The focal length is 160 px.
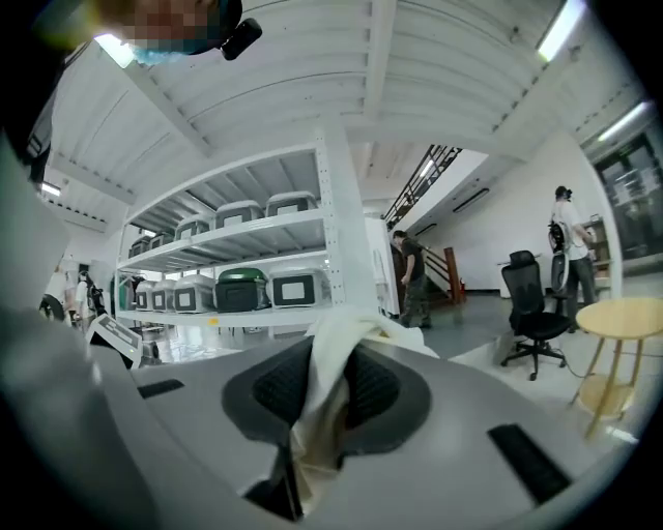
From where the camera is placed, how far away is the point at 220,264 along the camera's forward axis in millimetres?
1253

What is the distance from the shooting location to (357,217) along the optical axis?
1139 mm

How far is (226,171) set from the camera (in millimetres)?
746

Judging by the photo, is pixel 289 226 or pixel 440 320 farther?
pixel 440 320

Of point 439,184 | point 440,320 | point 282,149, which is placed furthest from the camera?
point 439,184

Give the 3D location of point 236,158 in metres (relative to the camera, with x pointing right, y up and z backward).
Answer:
(-1.029, 1.164, -1.390)

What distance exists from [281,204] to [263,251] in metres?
0.441

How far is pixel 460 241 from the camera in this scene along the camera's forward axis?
4.018 meters

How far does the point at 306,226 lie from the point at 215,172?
68.2 centimetres

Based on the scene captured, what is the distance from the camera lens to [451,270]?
10.043 feet

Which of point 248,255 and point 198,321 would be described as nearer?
point 198,321

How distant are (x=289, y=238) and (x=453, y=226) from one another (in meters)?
5.427

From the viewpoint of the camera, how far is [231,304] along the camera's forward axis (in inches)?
30.32

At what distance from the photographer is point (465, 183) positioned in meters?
2.382

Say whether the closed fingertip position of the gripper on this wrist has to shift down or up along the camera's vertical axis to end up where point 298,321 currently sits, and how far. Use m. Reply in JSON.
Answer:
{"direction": "down", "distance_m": 0.172}

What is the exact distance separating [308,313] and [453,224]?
219.42 inches

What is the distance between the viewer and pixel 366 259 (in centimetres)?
109.3

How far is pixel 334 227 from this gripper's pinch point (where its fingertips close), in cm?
58.2

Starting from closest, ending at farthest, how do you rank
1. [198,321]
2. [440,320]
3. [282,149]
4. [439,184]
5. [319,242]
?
[198,321] < [282,149] < [319,242] < [440,320] < [439,184]

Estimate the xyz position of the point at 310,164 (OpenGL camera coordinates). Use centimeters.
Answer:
(-12.2, 61.9, -86.9)

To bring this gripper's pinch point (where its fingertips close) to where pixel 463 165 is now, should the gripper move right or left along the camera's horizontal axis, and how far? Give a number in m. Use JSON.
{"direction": "right", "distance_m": 2.493}

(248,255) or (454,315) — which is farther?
(454,315)

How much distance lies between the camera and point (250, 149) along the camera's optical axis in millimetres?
1392

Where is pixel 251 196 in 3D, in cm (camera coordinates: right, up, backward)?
(-61.5, 53.3, -109.6)

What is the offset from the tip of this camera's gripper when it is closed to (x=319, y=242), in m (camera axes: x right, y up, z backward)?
(-0.068, 0.207, -1.002)

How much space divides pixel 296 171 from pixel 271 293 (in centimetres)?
77.6

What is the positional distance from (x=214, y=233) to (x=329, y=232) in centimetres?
56.7
